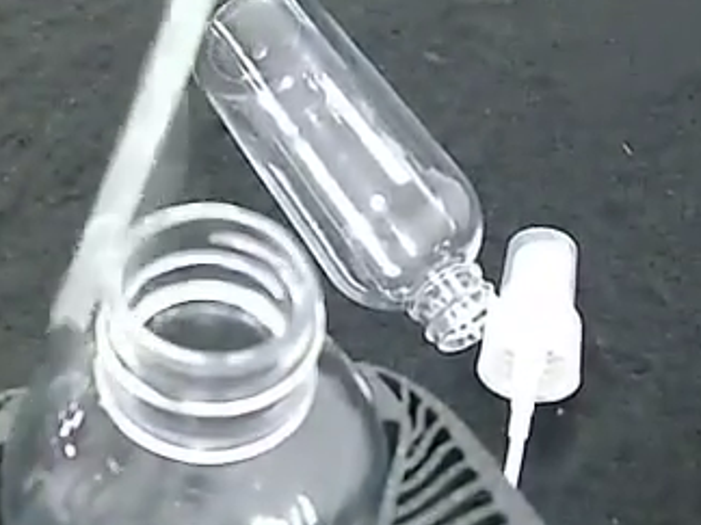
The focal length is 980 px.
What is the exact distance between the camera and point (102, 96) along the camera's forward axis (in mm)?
283

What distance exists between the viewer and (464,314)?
0.774 feet

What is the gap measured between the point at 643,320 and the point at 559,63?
0.089 metres

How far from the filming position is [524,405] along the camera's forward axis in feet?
0.757

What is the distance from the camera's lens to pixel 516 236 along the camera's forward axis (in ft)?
0.841

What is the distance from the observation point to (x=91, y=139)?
27.4 cm

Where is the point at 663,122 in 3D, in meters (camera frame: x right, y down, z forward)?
(0.088, -0.040, 0.291)

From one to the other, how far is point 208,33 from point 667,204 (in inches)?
5.18

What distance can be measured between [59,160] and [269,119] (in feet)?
0.203

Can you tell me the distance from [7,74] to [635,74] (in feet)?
0.611

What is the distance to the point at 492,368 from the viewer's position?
23.6cm

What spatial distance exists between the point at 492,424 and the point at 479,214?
50 mm

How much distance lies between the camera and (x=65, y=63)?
11.37 inches

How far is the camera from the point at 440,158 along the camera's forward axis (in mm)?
243

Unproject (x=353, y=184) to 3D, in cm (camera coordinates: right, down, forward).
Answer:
(0.1, -1.9, 24.5)

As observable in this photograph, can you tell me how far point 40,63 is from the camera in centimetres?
28.8

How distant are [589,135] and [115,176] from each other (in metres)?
0.134

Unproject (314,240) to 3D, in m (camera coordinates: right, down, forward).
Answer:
(-0.009, -0.006, 0.255)
